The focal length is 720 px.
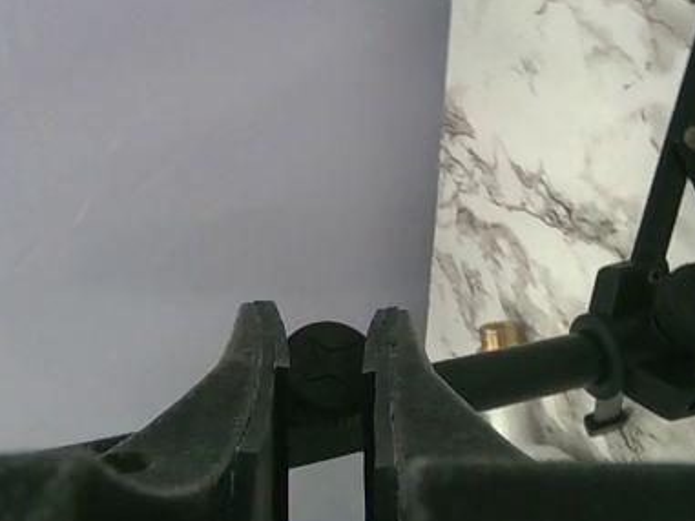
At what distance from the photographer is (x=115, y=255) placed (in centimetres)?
44.7

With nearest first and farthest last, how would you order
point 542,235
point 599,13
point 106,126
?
point 599,13, point 542,235, point 106,126

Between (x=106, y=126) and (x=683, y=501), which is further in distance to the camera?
(x=106, y=126)

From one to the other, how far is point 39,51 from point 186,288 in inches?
6.71

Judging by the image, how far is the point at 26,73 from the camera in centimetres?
38.3

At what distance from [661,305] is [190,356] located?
0.378 metres

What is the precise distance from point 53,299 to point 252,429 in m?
0.402

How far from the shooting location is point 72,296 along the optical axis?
0.452 m

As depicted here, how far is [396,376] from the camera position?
0.337ft

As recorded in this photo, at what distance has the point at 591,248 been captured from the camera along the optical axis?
0.299 metres

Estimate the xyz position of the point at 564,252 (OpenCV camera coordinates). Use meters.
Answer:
(0.097, -0.004, 0.319)

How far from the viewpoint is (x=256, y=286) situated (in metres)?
0.488

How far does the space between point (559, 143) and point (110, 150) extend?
0.830 ft

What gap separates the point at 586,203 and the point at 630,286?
12.6 cm

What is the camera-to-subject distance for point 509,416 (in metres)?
0.361

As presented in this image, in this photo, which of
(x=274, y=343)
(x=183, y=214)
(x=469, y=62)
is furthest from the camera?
(x=183, y=214)

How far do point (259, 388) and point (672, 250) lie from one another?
7.84 inches

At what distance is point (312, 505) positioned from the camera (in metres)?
0.624

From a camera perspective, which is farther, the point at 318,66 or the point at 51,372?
the point at 51,372

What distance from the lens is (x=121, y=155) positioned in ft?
1.373

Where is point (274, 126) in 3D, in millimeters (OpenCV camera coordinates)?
(-45, -82, 438)

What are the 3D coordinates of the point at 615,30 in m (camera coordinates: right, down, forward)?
(0.101, -0.087, 0.262)

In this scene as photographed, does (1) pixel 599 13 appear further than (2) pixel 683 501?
Yes
